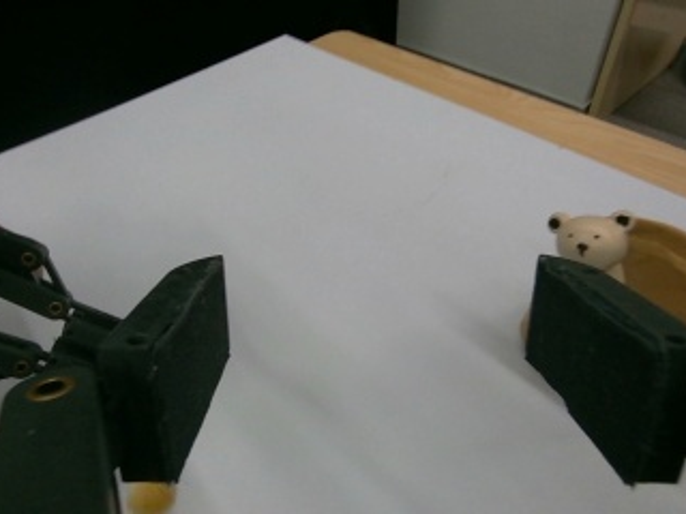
Measure how far the surface at 629,470 and the surface at 31,270 are from each other. Answer in centimetres.
20.0 cm
What's the depth of the surface at 243,131 in this frame (centimetres)?
46.6 cm
I'd like to know the distance between the surface at 622,315 and the surface at 236,41. Answer in centimetres.
149.4 cm
Compared with the surface at 629,470, is the surface at 7,176 closer to the camera? (yes/no)
No
hey which is further back, the surface at 639,238 or the surface at 622,315
The surface at 639,238
Is the surface at 236,41 more in the foreground than the surface at 31,270? (yes/no)
No
Measure the straight-line distance from the surface at 7,176 to the surface at 639,238. Answer in centimetres.
52.2 cm
